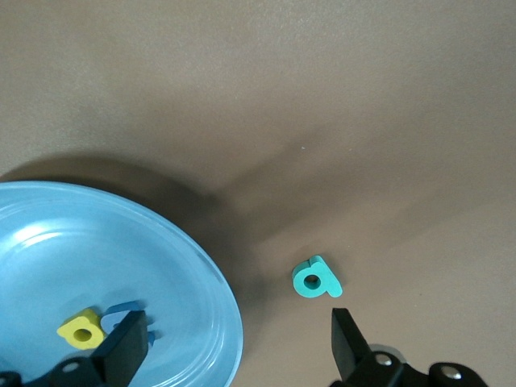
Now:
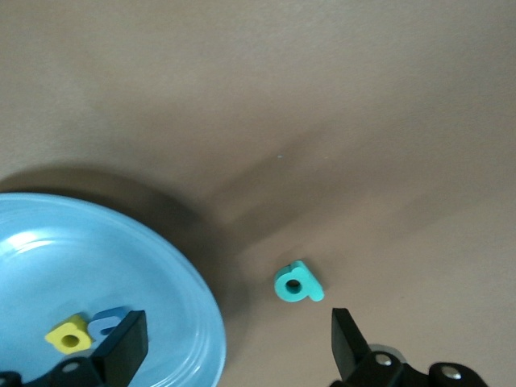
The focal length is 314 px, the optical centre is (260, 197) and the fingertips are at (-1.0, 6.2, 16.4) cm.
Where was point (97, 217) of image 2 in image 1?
[112, 207]
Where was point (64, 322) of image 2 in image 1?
[77, 315]
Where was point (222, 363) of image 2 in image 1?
[239, 358]
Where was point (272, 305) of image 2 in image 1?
[290, 300]
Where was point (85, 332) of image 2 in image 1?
[97, 326]
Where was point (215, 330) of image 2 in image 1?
[231, 326]
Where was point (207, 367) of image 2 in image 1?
[222, 362]
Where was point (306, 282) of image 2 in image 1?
[325, 278]
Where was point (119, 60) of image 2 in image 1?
[142, 45]
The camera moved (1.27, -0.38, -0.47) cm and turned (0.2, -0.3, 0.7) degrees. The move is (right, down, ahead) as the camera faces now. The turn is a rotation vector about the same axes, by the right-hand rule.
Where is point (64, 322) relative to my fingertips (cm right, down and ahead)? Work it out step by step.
In image 1: (77, 315)
Lens distortion: small
With the camera's turn undone = (77, 315) rotated by (-0.2, 0.3, -0.7) degrees = (80, 318)
Shift in x = 80 − 64 = 16 px
Pixels from centre = 80 − 260 = -180 px
Depth = (focal length × move right − pixels from centre × move ahead) / shift = (314 × 1.27 − (-180) × (-0.47)) / 16 = (398.78 − 84.6) / 16 = 314.18 / 16 = 19.6 cm
Right of the camera ≈ -12.4 cm
Down from the camera ≈ 7.9 cm
Offset = (right, down, depth) − fingertips = (-12.4, 7.9, 19.6) − (-1.0, 6.2, 16.4) = (-11.4, 1.7, 3.2) cm
Between the fingers? no
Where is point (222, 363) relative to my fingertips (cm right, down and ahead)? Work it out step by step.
In image 1: (239, 358)
Lens distortion: small
With the camera's turn undone = (239, 358) rotated by (-0.2, 0.3, -0.7) degrees = (243, 360)
Shift in x = 243 − 222 = 21 px
Pixels from centre = 243 − 260 = -17 px
Depth = (focal length × move right − pixels from centre × move ahead) / shift = (314 × 1.27 − (-17) × (-0.47)) / 21 = (398.78 − 7.99) / 21 = 390.79 / 21 = 18.6 cm
Right of the camera ≈ -2.3 cm
Down from the camera ≈ 10.0 cm
Offset = (right, down, depth) − fingertips = (-2.3, 10.0, 18.6) − (-1.0, 6.2, 16.4) = (-1.3, 3.8, 2.2) cm
Between the fingers? no
